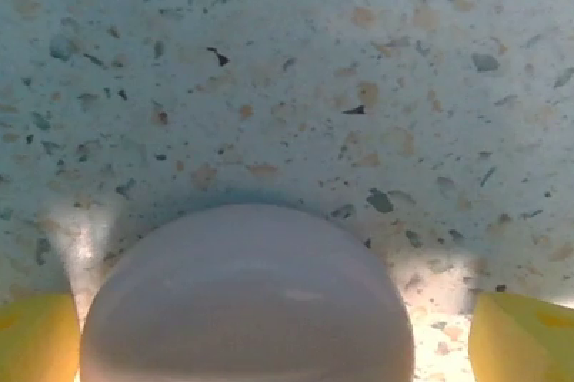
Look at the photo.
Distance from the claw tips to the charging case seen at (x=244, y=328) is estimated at 2 cm.
